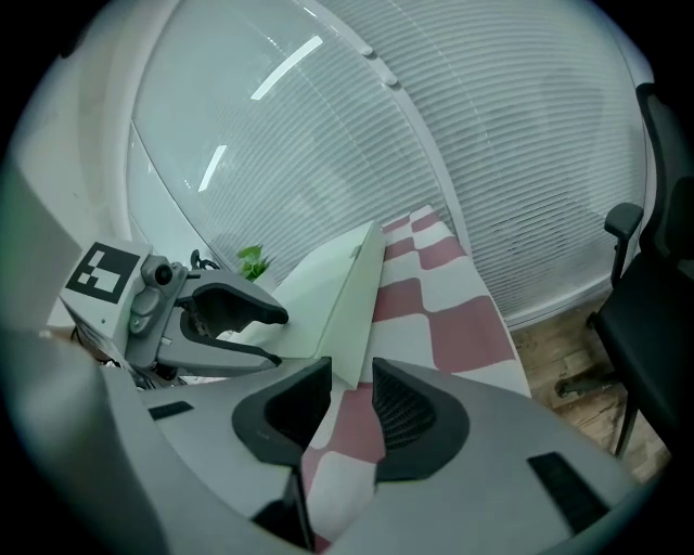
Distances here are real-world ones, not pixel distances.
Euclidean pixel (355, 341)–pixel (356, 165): 487 mm
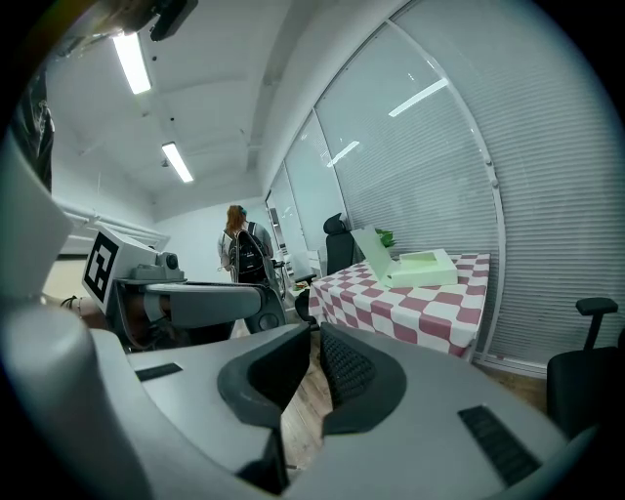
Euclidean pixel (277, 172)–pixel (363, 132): 2006 mm
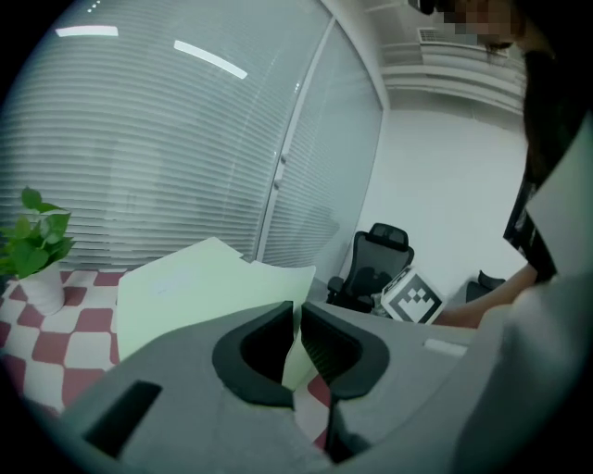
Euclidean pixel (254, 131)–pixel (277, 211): 338 mm
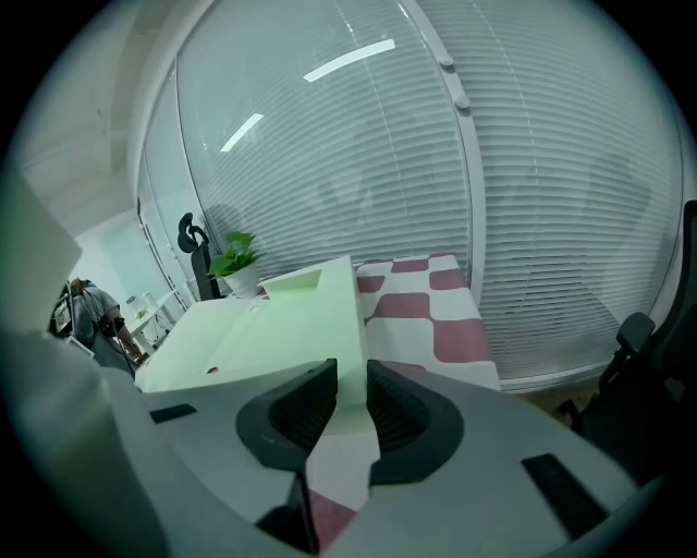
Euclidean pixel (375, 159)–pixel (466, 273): 391 mm
